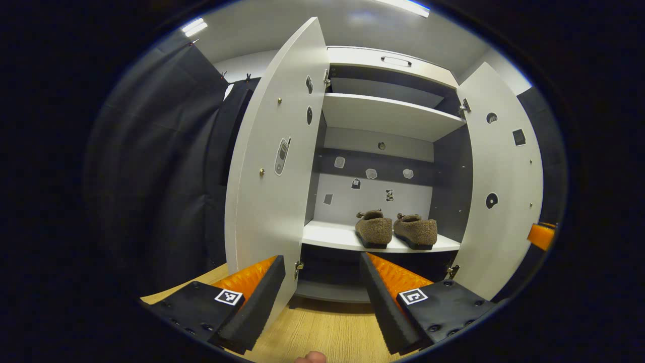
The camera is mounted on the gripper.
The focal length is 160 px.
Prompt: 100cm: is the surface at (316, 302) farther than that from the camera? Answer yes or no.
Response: no

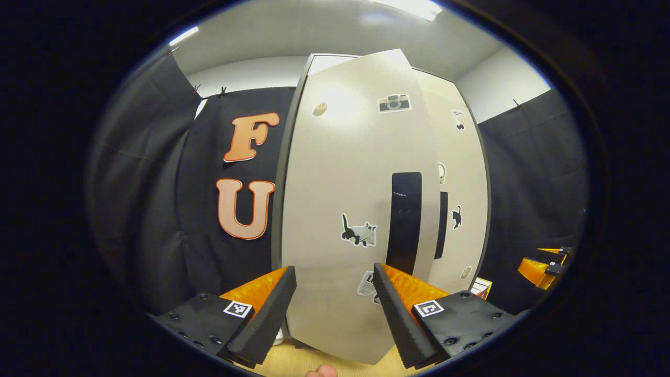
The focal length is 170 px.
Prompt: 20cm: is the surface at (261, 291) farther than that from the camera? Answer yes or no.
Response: no

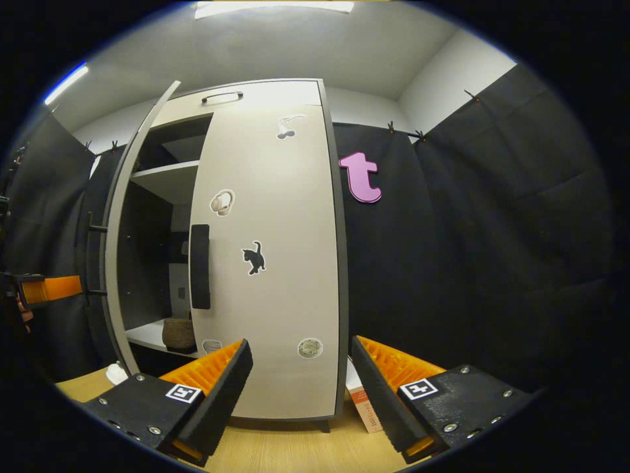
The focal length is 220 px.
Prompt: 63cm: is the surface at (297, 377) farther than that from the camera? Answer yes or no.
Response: no

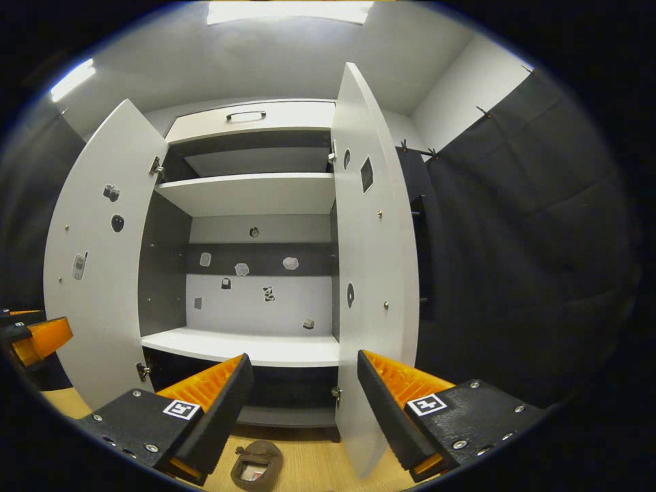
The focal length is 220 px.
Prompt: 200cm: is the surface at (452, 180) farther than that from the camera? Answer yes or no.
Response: no

